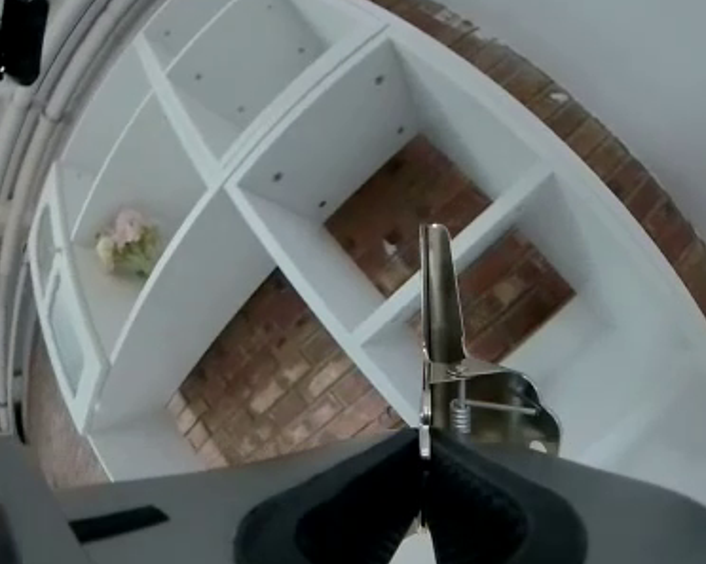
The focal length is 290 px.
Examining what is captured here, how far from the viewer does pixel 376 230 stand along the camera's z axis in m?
0.600

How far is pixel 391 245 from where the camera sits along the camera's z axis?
58.7cm

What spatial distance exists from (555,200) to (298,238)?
0.320 metres

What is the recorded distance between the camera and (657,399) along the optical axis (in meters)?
0.165

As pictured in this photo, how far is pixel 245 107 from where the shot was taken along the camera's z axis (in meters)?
0.599

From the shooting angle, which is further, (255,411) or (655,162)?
(255,411)

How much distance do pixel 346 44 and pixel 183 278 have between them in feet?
1.313

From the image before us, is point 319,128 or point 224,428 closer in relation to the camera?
point 319,128

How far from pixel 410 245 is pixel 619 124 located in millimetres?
514

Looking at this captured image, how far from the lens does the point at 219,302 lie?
0.569m

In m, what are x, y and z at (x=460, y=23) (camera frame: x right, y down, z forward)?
(0.231, -0.655, 0.542)

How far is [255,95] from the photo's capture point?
1.926 feet

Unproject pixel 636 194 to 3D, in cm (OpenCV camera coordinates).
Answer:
(56.8, -19.1, 39.5)

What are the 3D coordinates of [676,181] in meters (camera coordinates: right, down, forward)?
(0.615, -0.211, 0.322)

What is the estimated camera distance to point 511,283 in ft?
1.622

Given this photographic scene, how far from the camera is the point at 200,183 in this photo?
26.71 inches

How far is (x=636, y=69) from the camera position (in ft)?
0.853

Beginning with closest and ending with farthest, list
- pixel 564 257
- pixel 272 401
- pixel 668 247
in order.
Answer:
pixel 564 257, pixel 668 247, pixel 272 401

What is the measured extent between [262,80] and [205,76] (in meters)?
0.127

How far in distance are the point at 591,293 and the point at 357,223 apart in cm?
46.6

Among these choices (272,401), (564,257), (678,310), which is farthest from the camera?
(272,401)

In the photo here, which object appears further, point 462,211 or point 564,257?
point 462,211

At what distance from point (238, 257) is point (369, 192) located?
297 millimetres
